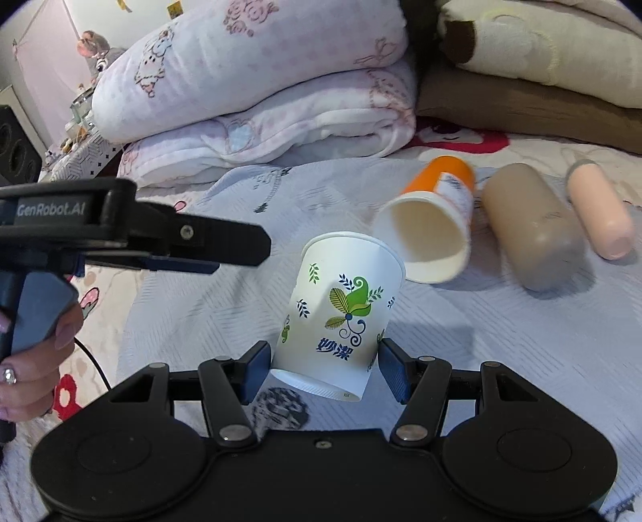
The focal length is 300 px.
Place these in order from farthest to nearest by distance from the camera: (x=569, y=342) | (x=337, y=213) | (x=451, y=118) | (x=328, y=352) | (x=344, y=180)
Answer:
(x=451, y=118), (x=344, y=180), (x=337, y=213), (x=569, y=342), (x=328, y=352)

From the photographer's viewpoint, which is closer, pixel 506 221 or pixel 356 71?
pixel 506 221

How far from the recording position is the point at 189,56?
32.8 cm

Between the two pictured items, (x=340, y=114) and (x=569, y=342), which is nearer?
(x=569, y=342)

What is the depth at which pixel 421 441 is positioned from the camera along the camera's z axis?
5.4 centimetres

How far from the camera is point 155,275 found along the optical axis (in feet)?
1.25

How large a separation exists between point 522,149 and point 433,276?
329 mm

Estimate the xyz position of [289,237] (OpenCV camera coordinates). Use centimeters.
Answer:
(-3.7, -4.9, 34.8)

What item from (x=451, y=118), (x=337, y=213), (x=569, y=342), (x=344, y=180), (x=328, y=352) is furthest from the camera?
(x=451, y=118)

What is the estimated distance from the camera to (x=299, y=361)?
0.409ft

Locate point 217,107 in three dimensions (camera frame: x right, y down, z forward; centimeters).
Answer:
(-17.3, -28.6, 41.4)

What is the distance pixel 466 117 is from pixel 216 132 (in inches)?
17.15

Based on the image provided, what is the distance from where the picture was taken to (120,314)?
0.39m

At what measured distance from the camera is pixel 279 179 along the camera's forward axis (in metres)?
0.43

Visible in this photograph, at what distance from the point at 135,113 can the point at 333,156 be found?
1.246 feet

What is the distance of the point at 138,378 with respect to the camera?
0.08 m

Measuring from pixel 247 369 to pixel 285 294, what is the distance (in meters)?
0.20

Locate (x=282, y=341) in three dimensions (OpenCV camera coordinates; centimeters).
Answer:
(-1.8, 2.8, 13.5)

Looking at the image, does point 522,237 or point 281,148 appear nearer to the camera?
point 522,237

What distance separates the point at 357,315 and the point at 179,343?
0.799 feet

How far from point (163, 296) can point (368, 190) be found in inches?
11.64

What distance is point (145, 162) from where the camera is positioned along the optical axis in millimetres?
491

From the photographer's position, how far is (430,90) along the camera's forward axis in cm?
40.1
